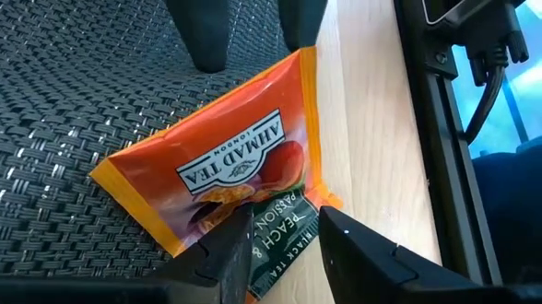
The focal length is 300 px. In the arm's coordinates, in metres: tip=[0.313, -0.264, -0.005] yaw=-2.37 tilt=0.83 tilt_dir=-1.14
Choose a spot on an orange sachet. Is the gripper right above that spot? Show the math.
Orange sachet: at (219, 175)
Where the gripper would land: (277, 221)
Offset right in the picture ≈ -0.027 m
Offset up in the picture ≈ 0.007 m
Picture right, in the arm's axes = (cos(yaw), sin(yaw)) = (cos(-2.37), sin(-2.37)) = (-0.717, -0.697)
Picture up, in the arm's axes = (-sin(yaw), cos(yaw)) = (0.697, -0.717)
Move = offset right * picture right + offset up * picture up = -0.027 * (-0.717, -0.697) + 0.007 * (0.697, -0.717) = (0.024, 0.014) m
Target = tip + move = (0.313, -0.264) + (0.024, 0.014) = (0.337, -0.250) m
Length of the move = sqrt(0.024^2 + 0.014^2) = 0.028 m
Lined up (within 0.02 m)? 0.028 >= 0.02, so no
